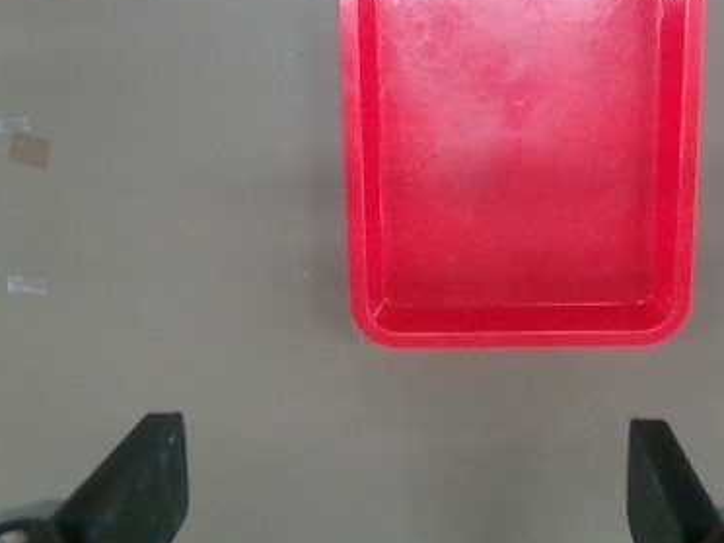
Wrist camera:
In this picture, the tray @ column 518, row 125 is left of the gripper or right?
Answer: right
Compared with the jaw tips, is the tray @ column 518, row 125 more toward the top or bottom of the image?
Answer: top
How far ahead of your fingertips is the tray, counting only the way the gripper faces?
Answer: about 43.0 centimetres
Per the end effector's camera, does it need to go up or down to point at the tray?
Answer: up
